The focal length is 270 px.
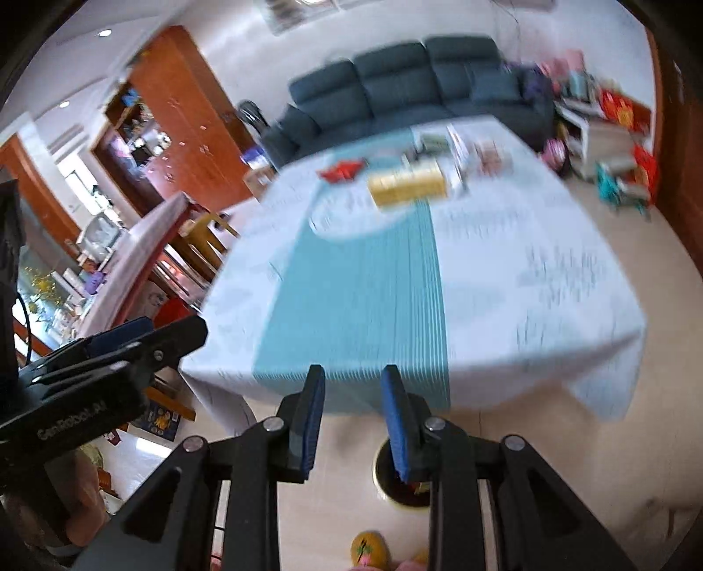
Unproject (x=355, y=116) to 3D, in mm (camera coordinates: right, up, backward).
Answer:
(21, 1453, -1732)

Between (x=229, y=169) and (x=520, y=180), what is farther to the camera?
(x=229, y=169)

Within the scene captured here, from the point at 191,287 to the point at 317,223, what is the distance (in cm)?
188.5

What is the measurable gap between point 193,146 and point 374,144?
7.992 ft

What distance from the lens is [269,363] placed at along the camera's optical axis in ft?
1.005

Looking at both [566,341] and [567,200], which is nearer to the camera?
[566,341]

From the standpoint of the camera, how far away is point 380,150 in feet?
1.856

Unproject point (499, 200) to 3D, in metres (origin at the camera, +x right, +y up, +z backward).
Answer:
(0.214, 0.148, -0.330)

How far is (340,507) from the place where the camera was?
2.267ft

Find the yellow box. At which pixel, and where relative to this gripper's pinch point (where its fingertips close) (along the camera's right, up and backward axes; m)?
[407,185], offset (0.080, 0.212, -0.239)

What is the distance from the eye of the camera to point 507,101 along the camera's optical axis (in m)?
1.112

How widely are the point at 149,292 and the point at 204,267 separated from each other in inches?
20.21

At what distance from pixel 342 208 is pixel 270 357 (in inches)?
11.18

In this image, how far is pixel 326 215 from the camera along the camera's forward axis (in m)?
0.459

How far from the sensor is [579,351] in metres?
0.187

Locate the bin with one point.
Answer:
(398,483)

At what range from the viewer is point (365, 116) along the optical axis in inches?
68.47

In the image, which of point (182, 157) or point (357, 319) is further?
point (182, 157)

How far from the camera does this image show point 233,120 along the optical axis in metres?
1.951
